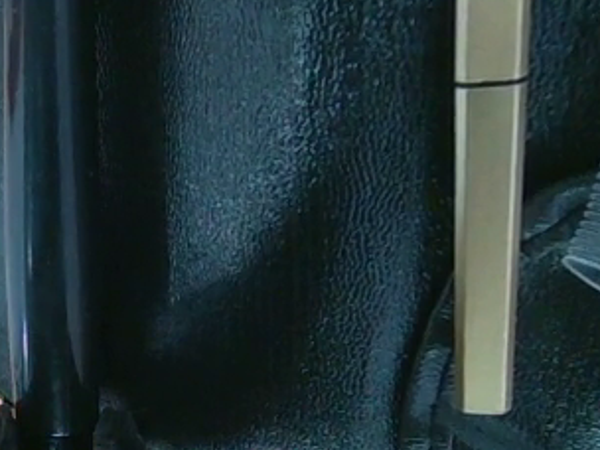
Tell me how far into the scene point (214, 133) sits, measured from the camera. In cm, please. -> 11.5 cm.
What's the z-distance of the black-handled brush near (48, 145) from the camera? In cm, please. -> 11.6 cm.
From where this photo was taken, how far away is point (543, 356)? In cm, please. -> 10.9 cm.
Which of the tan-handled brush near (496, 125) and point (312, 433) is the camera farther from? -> Point (312, 433).
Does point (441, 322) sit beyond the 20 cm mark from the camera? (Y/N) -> N.
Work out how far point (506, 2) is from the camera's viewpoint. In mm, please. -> 90 mm.
